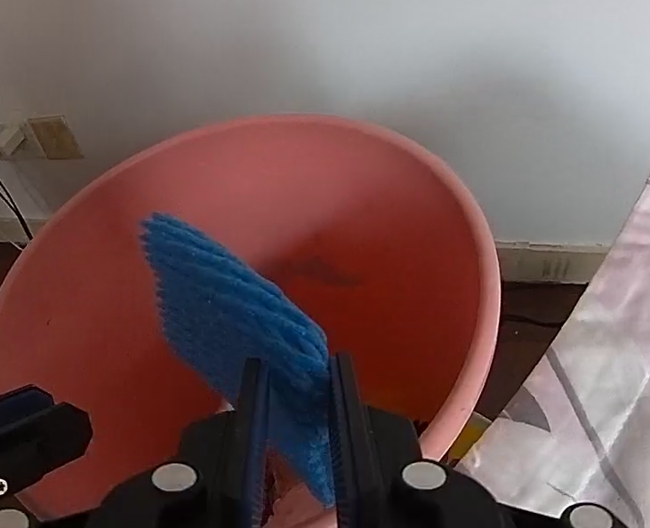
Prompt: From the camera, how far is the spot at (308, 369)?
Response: about 4.7 in

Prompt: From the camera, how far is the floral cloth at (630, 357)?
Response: about 7.2 in

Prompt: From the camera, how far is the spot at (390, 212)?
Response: about 10.8 in

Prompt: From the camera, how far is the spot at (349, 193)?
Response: about 11.5 in

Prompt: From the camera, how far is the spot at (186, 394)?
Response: about 14.2 in

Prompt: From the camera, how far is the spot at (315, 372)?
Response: about 4.7 in

